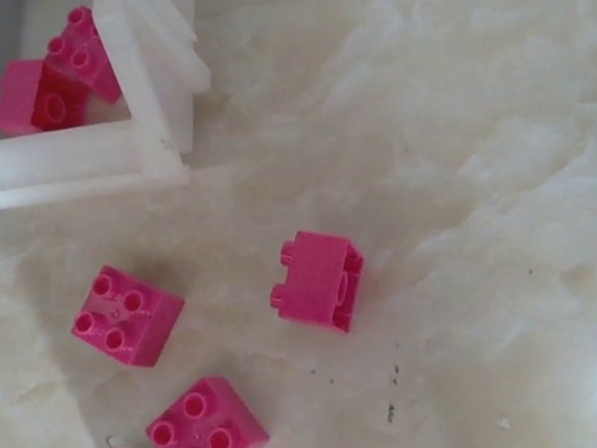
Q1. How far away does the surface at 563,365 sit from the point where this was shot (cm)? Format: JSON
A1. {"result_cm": 19.1}

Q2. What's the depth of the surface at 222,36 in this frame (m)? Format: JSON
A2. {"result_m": 0.272}

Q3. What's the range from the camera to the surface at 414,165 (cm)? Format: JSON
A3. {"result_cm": 22.8}

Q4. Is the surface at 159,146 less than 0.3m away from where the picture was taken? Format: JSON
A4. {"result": true}

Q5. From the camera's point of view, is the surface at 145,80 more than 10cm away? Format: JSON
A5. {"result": true}

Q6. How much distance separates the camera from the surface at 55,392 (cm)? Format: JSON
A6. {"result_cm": 24.5}

